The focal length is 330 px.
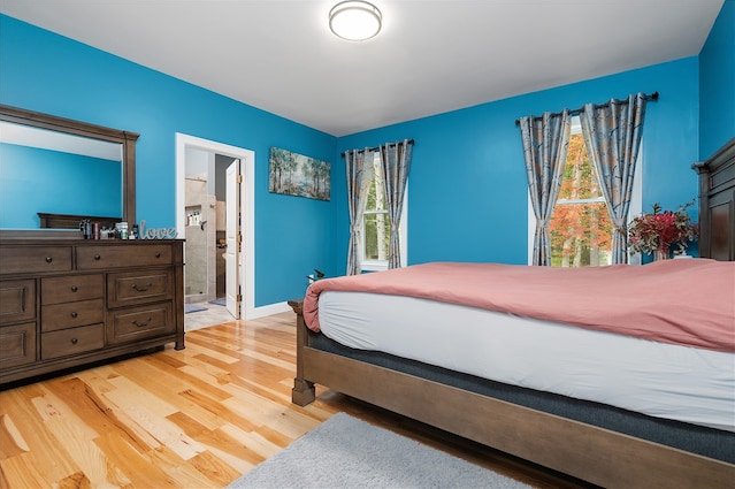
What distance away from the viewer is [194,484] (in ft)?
4.38

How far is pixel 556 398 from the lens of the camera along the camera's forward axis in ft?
3.97

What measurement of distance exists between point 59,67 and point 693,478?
14.2 feet

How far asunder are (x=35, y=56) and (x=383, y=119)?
11.0 feet

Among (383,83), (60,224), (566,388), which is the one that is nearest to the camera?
(566,388)

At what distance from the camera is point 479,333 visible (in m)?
1.33

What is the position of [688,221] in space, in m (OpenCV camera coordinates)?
(2.67, -0.19, 2.73)

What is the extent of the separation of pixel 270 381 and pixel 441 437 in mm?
1235

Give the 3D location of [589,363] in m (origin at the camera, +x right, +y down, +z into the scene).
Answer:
(0.75, 0.40, 1.11)

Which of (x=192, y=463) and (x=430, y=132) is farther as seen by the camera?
(x=430, y=132)

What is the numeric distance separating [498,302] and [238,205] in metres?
3.52

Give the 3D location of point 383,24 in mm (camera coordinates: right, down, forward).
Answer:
(118, -1617, 2403)

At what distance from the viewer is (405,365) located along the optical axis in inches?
63.3

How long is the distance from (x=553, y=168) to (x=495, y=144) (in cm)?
71

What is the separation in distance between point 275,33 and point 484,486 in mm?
3107

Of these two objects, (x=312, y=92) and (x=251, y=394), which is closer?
(x=251, y=394)

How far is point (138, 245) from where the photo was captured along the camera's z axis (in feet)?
8.87

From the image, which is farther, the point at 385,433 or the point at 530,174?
the point at 530,174

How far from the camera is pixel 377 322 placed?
5.40ft

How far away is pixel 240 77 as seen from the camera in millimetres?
3256

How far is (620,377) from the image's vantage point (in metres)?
1.06

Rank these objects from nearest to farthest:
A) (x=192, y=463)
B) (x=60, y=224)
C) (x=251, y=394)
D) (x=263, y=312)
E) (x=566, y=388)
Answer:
(x=566, y=388) < (x=192, y=463) < (x=251, y=394) < (x=60, y=224) < (x=263, y=312)

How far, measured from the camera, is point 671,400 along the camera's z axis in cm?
99
